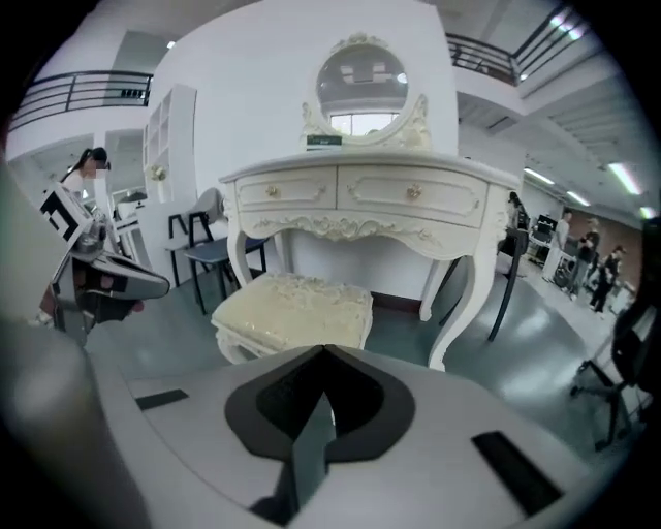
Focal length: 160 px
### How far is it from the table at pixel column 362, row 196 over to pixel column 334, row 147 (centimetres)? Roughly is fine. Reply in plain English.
From the table at pixel column 362, row 196 to pixel column 334, row 147 it is 38 cm.

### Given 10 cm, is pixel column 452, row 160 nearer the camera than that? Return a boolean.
False

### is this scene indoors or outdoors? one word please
indoors

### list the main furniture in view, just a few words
white vanity desk, oval mirror, cushioned stool, chairs, shelf

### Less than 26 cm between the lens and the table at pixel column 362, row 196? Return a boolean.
False

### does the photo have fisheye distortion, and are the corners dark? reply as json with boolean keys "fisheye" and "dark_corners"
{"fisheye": true, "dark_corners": true}

